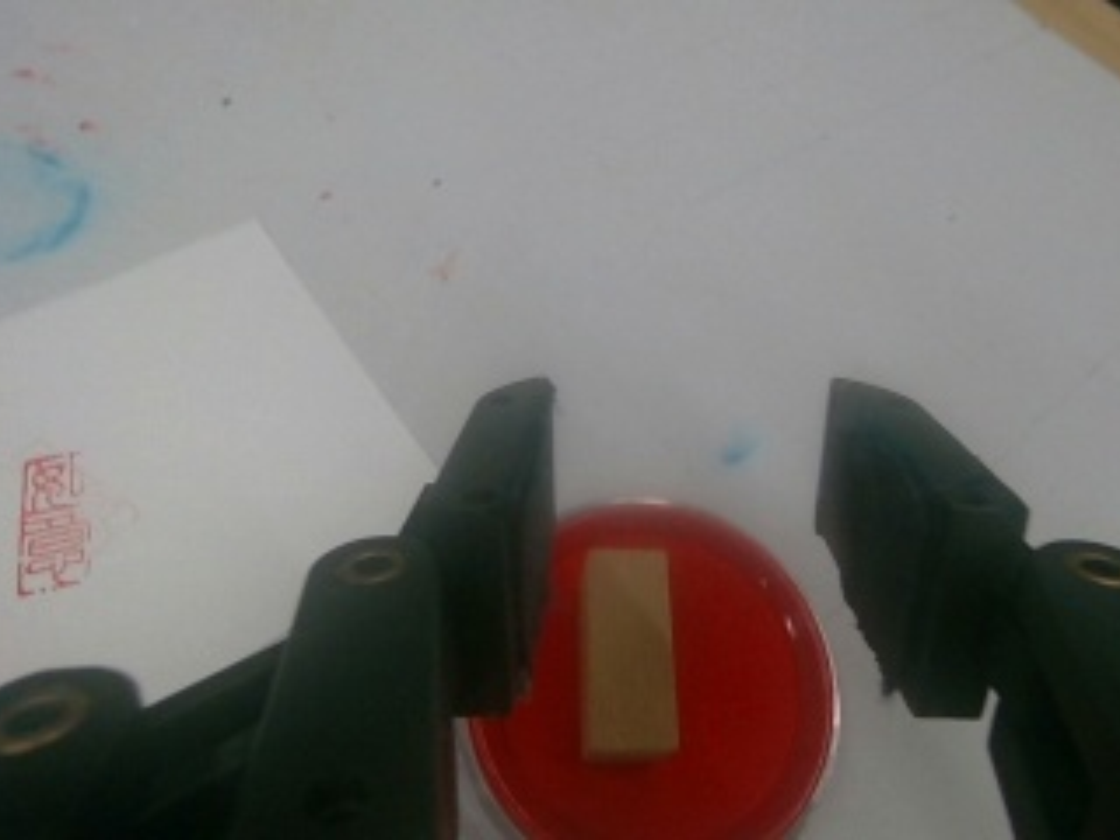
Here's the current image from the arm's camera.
> Compute the real length of the wooden stamp at column 628, row 652. [centimetres]
roughly 3.6 centimetres
> the wooden stamp at column 628, row 652 how wide
[centimetres]
roughly 1.6 centimetres
> Estimate the camera's range to the wooden stamp at column 628, row 652. [centimetres]
roughly 13.1 centimetres
